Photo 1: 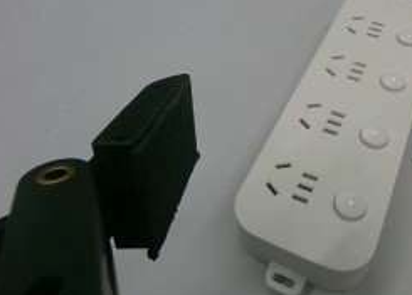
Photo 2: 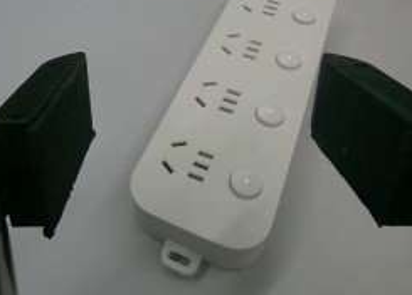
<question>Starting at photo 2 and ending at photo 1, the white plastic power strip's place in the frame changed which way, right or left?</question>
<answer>right</answer>
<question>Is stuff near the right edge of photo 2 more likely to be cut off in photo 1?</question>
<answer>yes</answer>
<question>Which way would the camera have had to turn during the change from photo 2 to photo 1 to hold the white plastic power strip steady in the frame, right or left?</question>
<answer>right</answer>
